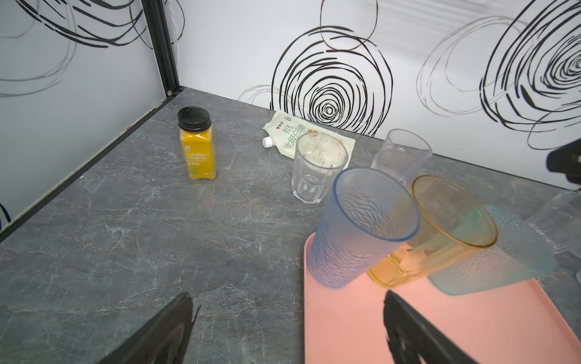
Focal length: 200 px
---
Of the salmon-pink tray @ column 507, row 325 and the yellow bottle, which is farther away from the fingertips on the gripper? salmon-pink tray
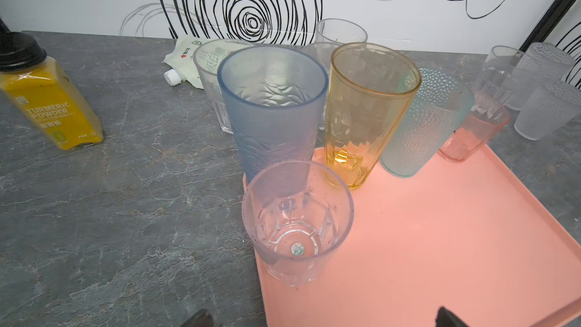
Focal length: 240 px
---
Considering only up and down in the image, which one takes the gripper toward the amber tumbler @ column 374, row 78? up
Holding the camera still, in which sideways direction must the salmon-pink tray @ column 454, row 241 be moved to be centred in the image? left
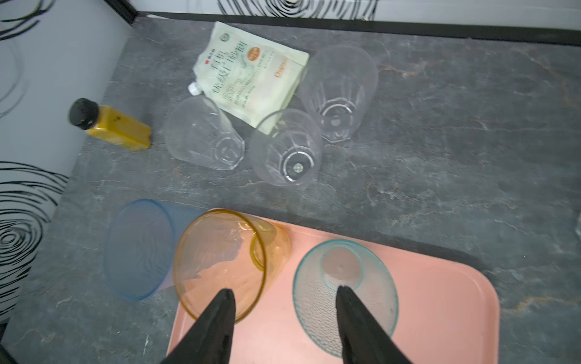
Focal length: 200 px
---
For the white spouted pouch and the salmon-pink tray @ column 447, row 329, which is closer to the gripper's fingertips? salmon-pink tray
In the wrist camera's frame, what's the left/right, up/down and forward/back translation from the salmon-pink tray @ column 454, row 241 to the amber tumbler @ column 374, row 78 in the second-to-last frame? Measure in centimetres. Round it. left: 10; up: 17; back: 4
